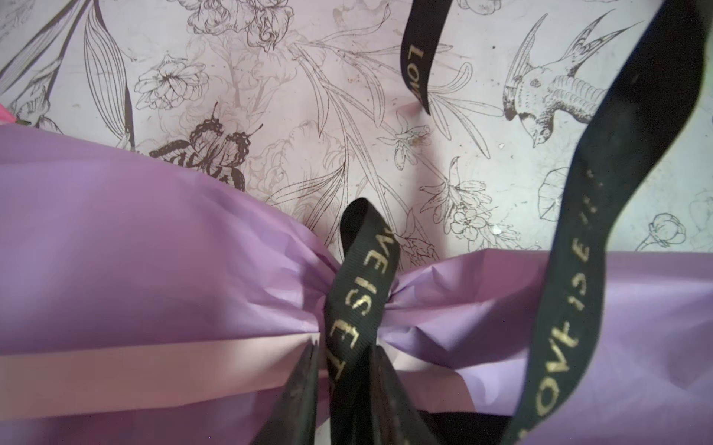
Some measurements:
### Camera-to-point at (x=260, y=165) range, in centimetres? Round it. Don't use digits.
nineteen centimetres

### Taking the point at (x=283, y=363) as the closer one, how much farther is the point at (x=147, y=95), in centimetres? Round it. Don't use digits.
twelve centimetres

### Checking: how far is the point at (x=443, y=368) from my camera right now, in centimetres? Round it. Don't use digits.
ten centimetres

### Is it the point at (x=559, y=128) or the point at (x=389, y=33) that's closer to the camera?
the point at (x=559, y=128)

### So how far away from us is the point at (x=628, y=14) in this picture, in centimetres? Round it. Don't use digits.
twenty-one centimetres

### Any idea how far the point at (x=628, y=14) is from the point at (x=443, y=368), in centimetres? Round it. Don't use digits.
thirty-one centimetres

